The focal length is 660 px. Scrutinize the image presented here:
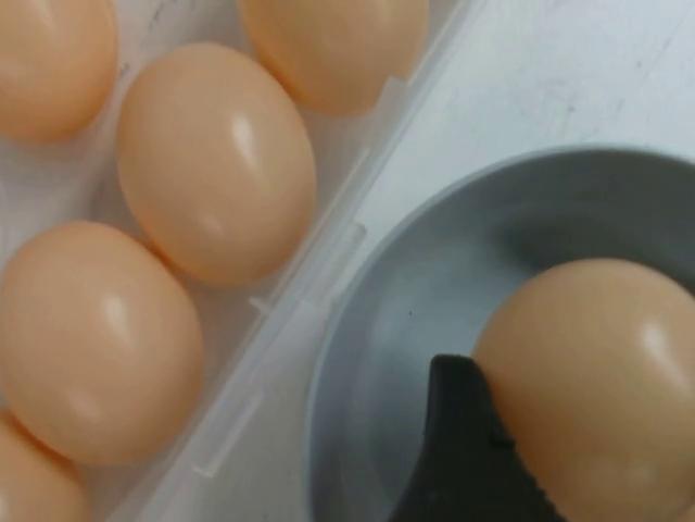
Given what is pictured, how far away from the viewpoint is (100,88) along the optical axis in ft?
0.530

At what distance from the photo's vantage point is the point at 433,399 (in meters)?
0.096

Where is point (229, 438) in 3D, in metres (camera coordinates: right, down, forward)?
(-0.032, 0.046, 0.177)

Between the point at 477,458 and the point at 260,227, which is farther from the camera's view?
the point at 260,227

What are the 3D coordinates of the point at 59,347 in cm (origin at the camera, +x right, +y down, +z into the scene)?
(-6.0, 1.6, 13.6)

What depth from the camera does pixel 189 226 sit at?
142 millimetres

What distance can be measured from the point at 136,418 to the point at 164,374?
0.034 ft

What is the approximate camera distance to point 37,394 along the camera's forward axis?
0.453 ft

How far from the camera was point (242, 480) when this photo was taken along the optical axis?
0.178 meters

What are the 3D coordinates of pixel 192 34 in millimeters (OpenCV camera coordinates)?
(-43, -64, 182)

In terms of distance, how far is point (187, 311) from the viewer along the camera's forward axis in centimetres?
15.2

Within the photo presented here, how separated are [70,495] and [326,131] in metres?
0.109

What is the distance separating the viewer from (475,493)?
2.77 inches

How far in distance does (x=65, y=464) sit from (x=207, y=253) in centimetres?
6.1

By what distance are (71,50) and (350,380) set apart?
99 mm

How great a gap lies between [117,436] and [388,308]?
0.215 ft

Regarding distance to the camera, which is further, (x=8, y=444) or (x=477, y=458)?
(x=8, y=444)

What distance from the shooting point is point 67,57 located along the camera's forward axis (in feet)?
0.496

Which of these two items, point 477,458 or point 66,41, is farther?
point 66,41

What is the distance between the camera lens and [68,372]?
0.446 ft

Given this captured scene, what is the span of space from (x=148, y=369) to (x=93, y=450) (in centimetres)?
2.2
